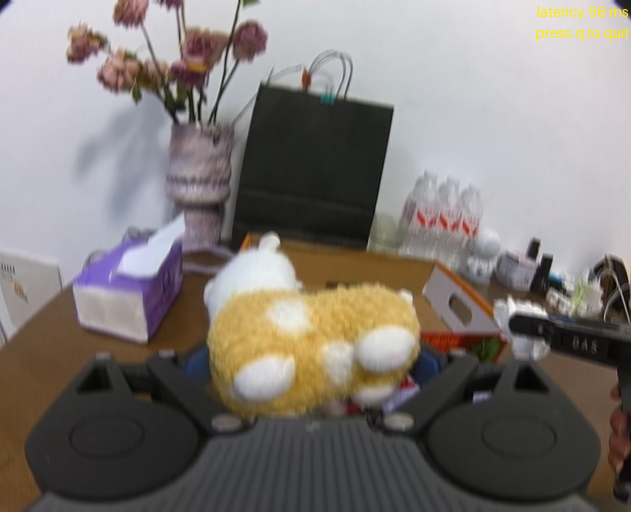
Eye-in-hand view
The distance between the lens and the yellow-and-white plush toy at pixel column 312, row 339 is eleven centimetres.
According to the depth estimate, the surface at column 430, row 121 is fifty-nine centimetres from the camera.
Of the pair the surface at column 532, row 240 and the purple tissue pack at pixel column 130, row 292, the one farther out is the surface at column 532, row 240.
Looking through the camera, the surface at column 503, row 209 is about sixty-eight centimetres away.
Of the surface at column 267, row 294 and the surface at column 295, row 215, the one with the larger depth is the surface at column 295, row 215.
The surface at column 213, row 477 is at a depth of four centimetres.
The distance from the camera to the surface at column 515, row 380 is seven centimetres.
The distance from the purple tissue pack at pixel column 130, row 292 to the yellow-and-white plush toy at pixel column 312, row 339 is twenty-four centimetres.
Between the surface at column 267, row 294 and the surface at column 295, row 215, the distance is forty-three centimetres.
